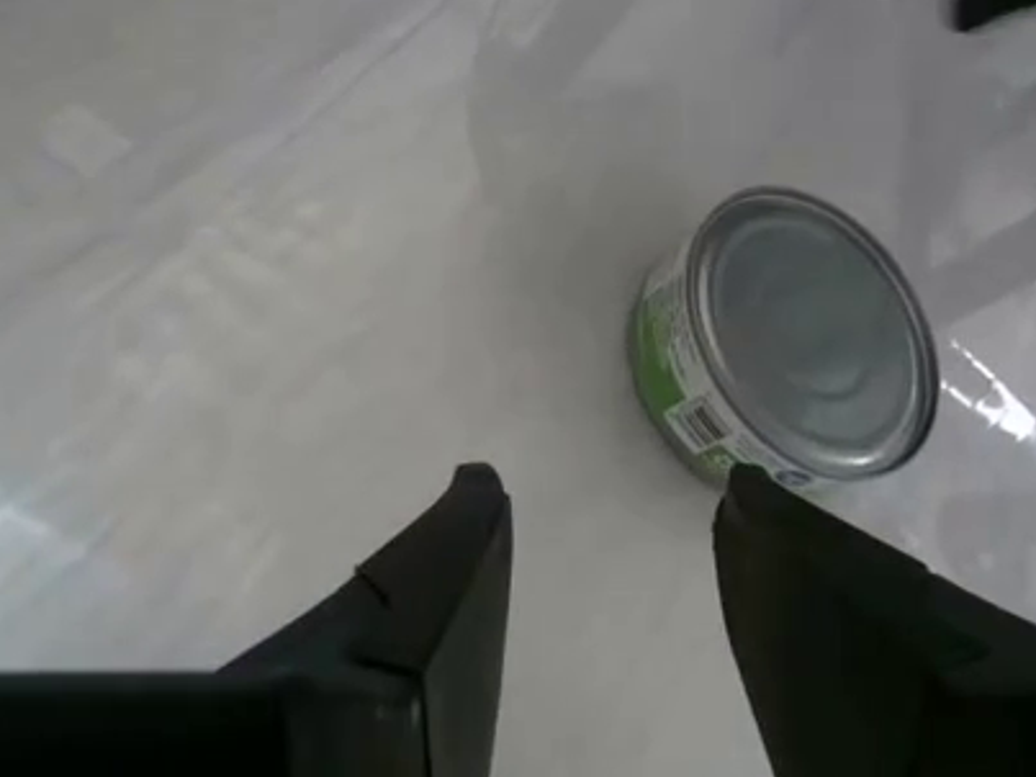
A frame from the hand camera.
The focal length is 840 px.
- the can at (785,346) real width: 8.0 centimetres
